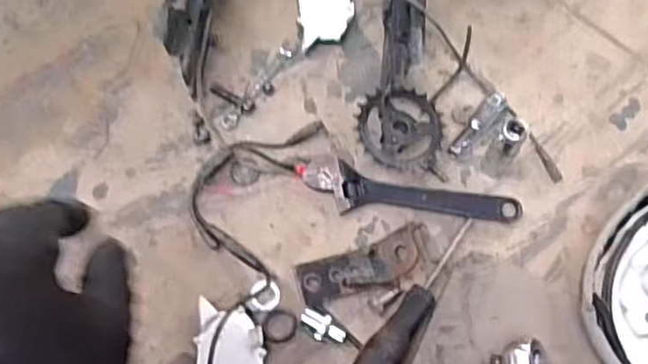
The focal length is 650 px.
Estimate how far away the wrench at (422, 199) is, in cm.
59.3
